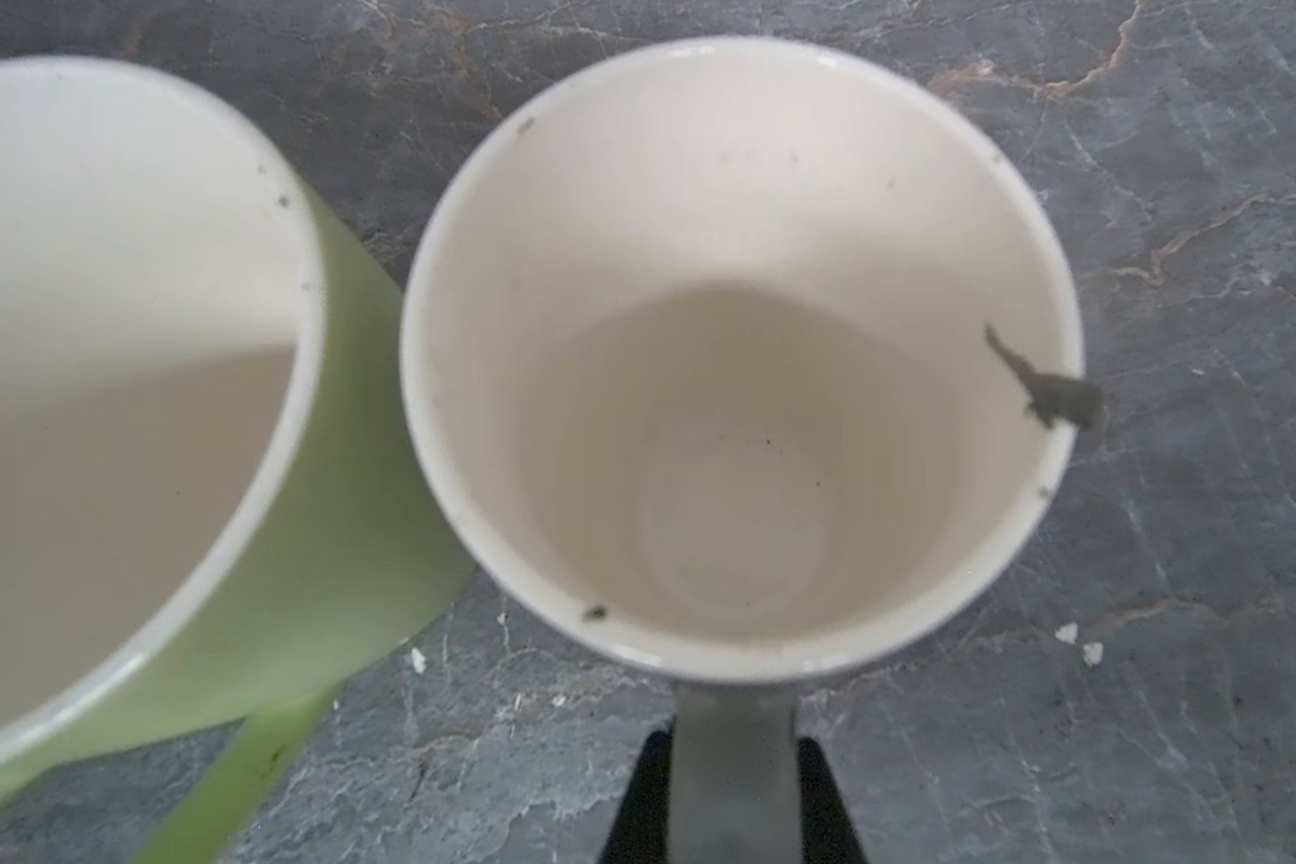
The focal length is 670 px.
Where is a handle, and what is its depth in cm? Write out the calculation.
Pixel: (732, 754)
Edges: (667, 834), (801, 834)
Apparent size = 801 - 667 = 134 px
Actual size ≈ 1.4 cm
Depth = focal length × actual size / apparent size = 670 × 1.4 / 134 = 7.0 cm
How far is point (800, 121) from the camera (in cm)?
9.9
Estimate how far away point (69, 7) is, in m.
0.221
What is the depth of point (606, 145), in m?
0.096
